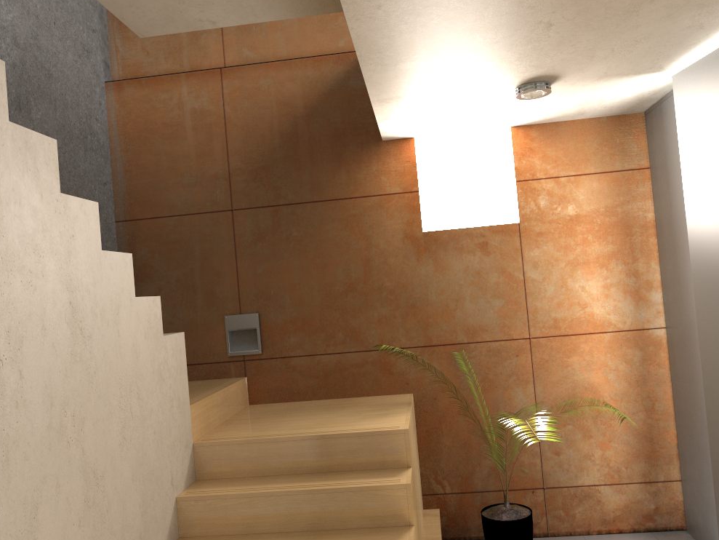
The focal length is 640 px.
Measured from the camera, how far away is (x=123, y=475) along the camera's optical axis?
7.96 ft

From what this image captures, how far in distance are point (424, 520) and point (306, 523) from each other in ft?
4.02

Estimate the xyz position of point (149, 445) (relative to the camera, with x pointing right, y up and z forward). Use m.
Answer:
(-0.87, -0.73, 2.67)

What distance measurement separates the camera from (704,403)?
340 cm

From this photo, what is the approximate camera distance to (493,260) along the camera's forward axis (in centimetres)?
399

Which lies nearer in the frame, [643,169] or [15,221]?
[15,221]

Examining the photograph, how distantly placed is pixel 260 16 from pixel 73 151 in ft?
5.40

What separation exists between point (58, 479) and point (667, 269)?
3.32 meters

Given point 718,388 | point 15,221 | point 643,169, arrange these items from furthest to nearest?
point 643,169 → point 718,388 → point 15,221

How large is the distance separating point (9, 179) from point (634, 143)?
11.2 feet

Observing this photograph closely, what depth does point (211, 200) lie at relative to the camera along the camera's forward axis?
13.7 feet

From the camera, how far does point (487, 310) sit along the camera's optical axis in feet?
13.1

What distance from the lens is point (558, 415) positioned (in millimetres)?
3931

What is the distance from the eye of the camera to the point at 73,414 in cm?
214

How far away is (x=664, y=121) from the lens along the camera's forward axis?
3.60 meters

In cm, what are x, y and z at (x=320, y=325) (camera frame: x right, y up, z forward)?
(-25, -35, 409)

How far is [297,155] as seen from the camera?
4136 mm

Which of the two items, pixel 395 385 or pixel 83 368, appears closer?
pixel 83 368

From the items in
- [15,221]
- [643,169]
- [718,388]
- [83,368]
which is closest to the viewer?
[15,221]

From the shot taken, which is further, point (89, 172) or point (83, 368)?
point (89, 172)

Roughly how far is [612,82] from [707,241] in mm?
922

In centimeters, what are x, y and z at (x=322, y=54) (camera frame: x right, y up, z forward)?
(-24, 141, 424)

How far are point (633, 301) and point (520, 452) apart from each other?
1155mm
